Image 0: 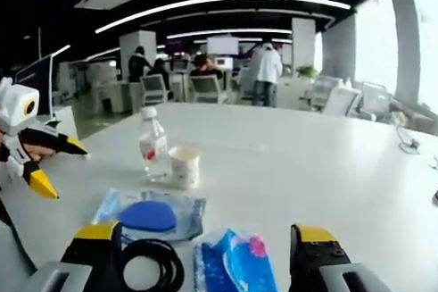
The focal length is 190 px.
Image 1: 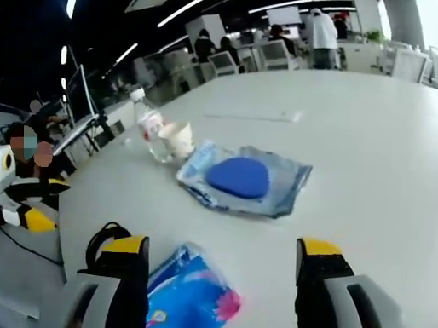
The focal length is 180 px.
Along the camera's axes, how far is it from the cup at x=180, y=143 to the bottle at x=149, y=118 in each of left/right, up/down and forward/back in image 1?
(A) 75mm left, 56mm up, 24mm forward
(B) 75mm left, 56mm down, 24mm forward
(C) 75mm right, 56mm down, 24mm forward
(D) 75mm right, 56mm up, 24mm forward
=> (A)
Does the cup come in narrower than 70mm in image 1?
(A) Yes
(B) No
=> (A)
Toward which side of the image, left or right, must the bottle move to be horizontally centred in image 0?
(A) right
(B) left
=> (A)
